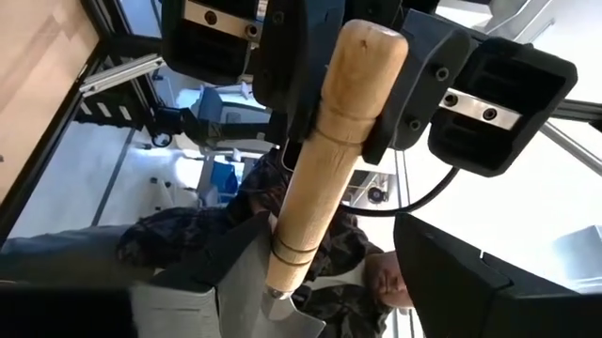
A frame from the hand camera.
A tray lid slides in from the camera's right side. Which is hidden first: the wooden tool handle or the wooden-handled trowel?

the wooden tool handle

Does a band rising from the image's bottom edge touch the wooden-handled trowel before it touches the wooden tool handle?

yes

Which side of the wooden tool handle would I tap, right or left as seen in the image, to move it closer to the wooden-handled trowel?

right

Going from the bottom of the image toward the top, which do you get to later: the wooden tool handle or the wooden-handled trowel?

the wooden tool handle

